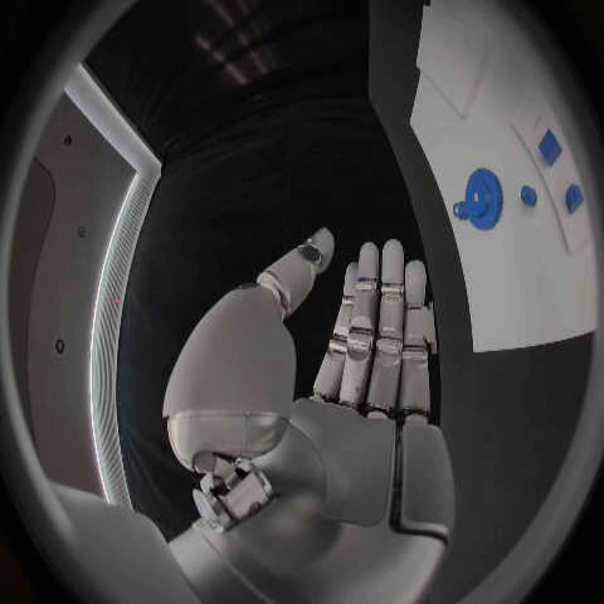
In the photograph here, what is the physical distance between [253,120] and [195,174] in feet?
1.475

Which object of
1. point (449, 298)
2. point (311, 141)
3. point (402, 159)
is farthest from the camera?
point (311, 141)

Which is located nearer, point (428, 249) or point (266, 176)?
point (428, 249)

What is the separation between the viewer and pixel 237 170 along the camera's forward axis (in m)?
0.723

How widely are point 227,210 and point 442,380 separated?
0.879 m

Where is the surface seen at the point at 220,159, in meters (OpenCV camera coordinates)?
(-0.484, -0.650, 0.792)

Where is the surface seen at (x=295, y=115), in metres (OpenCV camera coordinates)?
(-0.051, -0.778, 0.700)

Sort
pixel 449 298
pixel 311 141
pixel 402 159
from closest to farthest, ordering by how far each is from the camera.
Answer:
pixel 449 298, pixel 402 159, pixel 311 141

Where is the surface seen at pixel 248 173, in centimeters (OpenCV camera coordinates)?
(-26.3, -47.5, 69.3)

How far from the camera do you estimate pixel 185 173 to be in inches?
35.18

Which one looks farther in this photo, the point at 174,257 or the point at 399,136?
the point at 174,257

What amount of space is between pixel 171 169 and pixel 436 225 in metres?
1.695

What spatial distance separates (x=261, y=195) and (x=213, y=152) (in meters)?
0.593

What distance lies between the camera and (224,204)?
69.9 centimetres

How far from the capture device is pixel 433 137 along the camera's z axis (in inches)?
7.65

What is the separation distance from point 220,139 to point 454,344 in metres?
1.356

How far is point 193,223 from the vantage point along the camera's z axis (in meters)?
0.746

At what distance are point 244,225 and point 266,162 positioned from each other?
0.267 m

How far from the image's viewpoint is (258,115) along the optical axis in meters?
0.778

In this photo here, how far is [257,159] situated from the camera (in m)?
0.694

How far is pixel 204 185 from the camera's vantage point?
786 mm

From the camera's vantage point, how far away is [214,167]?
2.600 feet
